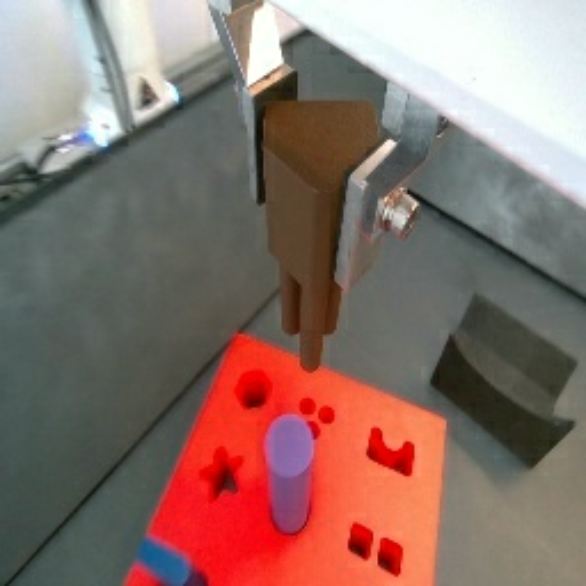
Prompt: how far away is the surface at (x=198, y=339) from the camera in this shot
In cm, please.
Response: About 43.1 cm.

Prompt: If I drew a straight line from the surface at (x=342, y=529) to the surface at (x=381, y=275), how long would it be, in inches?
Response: I get 11.3 in.

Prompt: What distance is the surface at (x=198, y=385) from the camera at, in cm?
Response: Looks like 42.9 cm.

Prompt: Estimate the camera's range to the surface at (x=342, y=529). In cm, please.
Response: The depth is 30.2 cm.

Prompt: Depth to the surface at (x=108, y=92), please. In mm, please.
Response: 523 mm from the camera.

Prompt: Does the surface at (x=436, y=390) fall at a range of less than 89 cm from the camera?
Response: yes

